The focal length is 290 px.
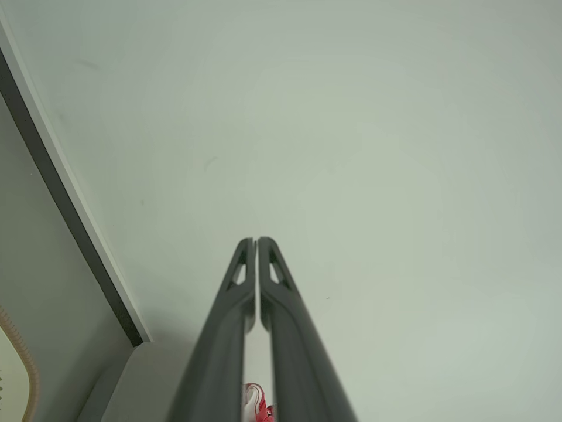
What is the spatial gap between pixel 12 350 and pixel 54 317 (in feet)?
0.818

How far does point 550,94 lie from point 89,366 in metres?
1.077

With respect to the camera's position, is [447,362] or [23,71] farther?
[447,362]

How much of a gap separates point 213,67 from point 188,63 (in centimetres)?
4.2

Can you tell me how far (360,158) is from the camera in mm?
567

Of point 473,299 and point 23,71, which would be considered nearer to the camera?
point 23,71

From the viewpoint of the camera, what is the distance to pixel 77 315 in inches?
23.15

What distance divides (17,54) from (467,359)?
1243 mm

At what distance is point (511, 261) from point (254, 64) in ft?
2.251

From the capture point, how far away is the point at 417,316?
2.447ft

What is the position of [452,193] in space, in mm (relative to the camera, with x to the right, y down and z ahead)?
(337, -34, 598)

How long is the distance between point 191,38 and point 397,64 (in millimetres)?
340

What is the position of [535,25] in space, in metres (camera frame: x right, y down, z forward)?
(0.398, -0.290, 0.473)

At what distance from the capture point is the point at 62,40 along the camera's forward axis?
0.449m

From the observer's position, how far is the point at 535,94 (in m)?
0.517

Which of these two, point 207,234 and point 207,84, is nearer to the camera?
point 207,84

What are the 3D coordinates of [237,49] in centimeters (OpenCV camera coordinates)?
(-7.2, -26.7, 47.5)

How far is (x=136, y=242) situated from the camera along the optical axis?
0.636 metres

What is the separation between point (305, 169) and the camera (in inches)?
22.54

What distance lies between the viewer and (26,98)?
1.538 ft

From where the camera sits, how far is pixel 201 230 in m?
0.625
